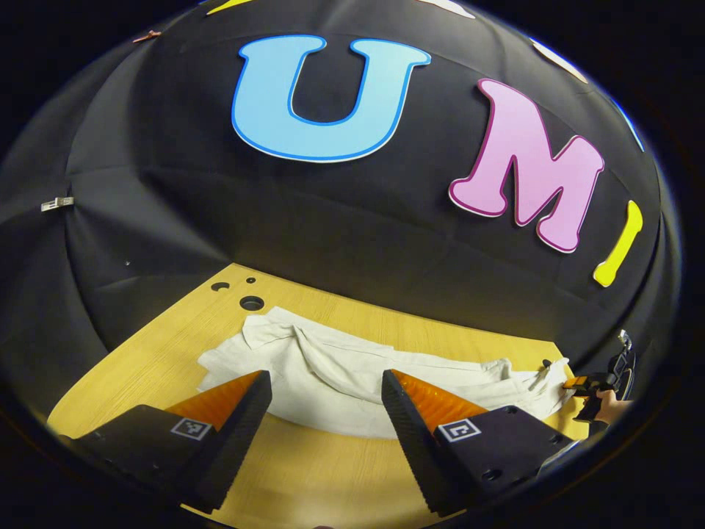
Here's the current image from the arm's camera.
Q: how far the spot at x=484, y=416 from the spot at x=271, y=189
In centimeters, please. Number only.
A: 44.2
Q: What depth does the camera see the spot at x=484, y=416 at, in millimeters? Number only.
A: 69
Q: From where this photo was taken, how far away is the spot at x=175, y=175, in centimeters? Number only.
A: 37.3
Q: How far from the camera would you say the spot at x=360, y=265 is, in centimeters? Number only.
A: 47.3
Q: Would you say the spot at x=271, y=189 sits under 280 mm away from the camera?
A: Nope.
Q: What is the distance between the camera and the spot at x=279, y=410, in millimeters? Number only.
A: 246
